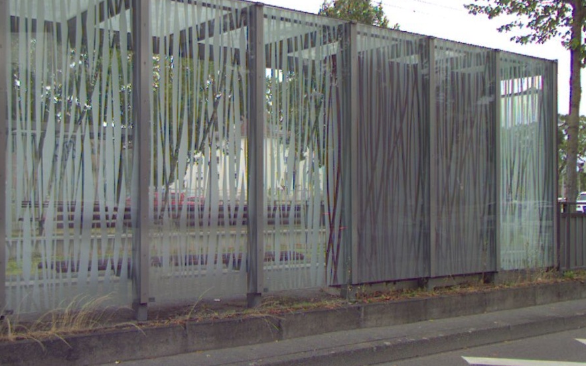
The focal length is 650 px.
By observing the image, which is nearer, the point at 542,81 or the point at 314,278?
the point at 314,278

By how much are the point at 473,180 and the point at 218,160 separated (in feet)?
12.1

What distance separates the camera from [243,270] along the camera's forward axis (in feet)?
20.2

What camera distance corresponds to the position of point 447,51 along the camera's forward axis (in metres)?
8.26

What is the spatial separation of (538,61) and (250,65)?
4698mm

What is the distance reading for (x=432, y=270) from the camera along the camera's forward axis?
7.94 metres

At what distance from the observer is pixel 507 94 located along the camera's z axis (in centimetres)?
859

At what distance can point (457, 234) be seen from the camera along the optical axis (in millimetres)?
8074

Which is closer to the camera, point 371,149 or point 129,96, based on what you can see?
point 129,96

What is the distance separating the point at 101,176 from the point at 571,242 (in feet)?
22.5

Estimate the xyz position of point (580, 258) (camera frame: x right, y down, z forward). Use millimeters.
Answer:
(3763, 980, 9716)

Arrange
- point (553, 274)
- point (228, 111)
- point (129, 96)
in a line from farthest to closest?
point (553, 274)
point (228, 111)
point (129, 96)

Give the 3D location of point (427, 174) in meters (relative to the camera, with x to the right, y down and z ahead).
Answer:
(1.42, -0.09, 7.58)

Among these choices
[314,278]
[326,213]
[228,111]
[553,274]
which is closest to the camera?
[228,111]

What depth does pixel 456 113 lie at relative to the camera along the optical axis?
321 inches

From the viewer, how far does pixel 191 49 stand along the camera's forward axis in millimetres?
7510

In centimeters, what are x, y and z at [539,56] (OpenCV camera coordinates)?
(303, -153, 908)

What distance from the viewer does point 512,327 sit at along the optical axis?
7294 millimetres

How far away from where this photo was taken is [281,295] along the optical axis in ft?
21.4

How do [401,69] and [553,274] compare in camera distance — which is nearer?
[401,69]

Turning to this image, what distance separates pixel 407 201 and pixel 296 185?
5.67ft

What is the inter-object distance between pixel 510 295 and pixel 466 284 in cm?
80

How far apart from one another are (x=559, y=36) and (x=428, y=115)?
3.82 m
